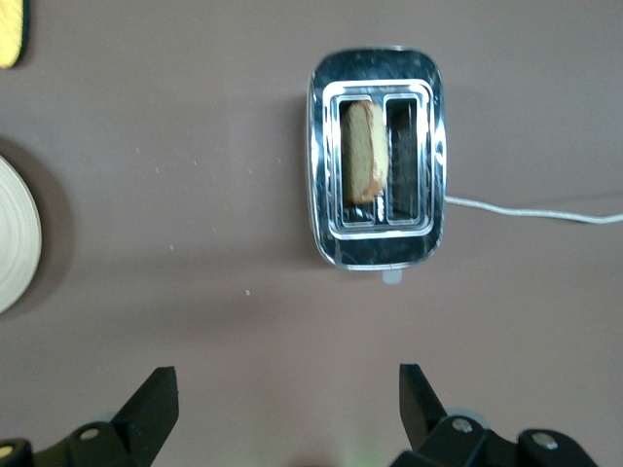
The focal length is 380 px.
Query: fingertips to the bread at (364, 131) under 12 centimetres? Answer yes or no.
Result: No
